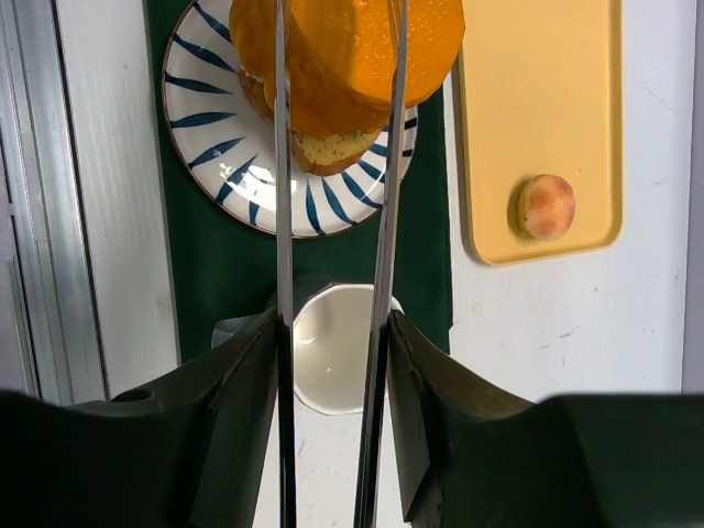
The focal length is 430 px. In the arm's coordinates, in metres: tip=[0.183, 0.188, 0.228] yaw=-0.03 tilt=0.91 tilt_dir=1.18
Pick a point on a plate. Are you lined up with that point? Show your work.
Plate: pixel (223, 142)
Going straight down, the gripper lands at: (235, 277)
Offset right in the image ≈ -0.009 m
Offset up in the image ≈ 0.101 m
Image right, in the arm's axes = (cos(yaw), sin(yaw)) = (cos(-0.03), sin(-0.03)) = (1.000, -0.030)
Image up, in the arm's axes = (-sin(yaw), cos(yaw)) = (0.030, 1.000)
Move = offset right × image right + offset up × image up = -0.009 × (1.000, -0.030) + 0.101 × (0.030, 1.000) = (-0.006, 0.101) m
New position = tip + move = (0.183, 0.188) + (-0.006, 0.101) = (0.177, 0.289) m
Length of the move = √((-0.006)² + 0.101²) = 0.101 m
Lined up (within 0.02 m)? 0.101 ≥ 0.02, so no
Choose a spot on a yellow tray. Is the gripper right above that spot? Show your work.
Yellow tray: pixel (539, 59)
Going straight down, the gripper lands at: (235, 277)
Offset right in the image ≈ 0.310 m
Offset up in the image ≈ 0.221 m
Image right, in the arm's axes = (cos(yaw), sin(yaw)) = (cos(-0.03), sin(-0.03)) = (1.000, -0.030)
Image up, in the arm's axes = (-sin(yaw), cos(yaw)) = (0.030, 1.000)
Move = offset right × image right + offset up × image up = 0.310 × (1.000, -0.030) + 0.221 × (0.030, 1.000) = (0.317, 0.212) m
New position = tip + move = (0.183, 0.188) + (0.317, 0.212) = (0.500, 0.400) m
Length of the move = √(0.317² + 0.212²) = 0.381 m
Lined up (within 0.02 m)? 0.381 ≥ 0.02, so no
